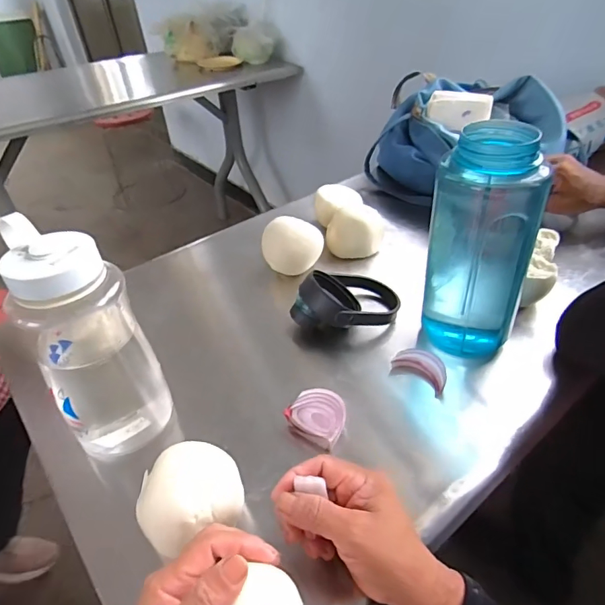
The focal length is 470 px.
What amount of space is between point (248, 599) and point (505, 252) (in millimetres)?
346

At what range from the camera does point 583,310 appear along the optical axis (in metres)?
0.467

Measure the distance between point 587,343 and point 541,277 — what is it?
0.096m

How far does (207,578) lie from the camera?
272mm

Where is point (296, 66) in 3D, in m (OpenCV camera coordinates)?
(-0.016, -0.831, 1.656)

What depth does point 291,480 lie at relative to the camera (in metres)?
0.335

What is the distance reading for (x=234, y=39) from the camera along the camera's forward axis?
1684mm

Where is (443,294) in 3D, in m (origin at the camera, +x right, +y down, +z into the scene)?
(0.146, -0.008, 0.471)

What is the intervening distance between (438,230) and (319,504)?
281mm

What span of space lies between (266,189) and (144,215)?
0.740 metres

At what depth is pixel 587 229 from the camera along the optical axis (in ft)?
2.472

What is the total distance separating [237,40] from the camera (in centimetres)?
166.2

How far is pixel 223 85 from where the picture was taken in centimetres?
167.0

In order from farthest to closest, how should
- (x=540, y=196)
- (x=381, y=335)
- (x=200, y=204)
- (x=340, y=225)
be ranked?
(x=200, y=204) > (x=340, y=225) > (x=381, y=335) > (x=540, y=196)

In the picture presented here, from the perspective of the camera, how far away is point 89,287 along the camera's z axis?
14.59 inches

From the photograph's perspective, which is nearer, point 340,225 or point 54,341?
point 54,341

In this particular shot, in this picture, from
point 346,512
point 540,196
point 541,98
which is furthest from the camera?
point 541,98

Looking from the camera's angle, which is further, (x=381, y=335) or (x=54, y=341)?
(x=381, y=335)

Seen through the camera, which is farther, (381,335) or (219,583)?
(381,335)

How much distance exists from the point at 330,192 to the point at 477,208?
35.8 cm

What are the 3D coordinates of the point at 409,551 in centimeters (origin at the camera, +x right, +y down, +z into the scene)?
(7.3, 16.8, 30.6)

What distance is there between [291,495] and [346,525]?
45 millimetres

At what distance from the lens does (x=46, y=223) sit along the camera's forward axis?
2.570 m
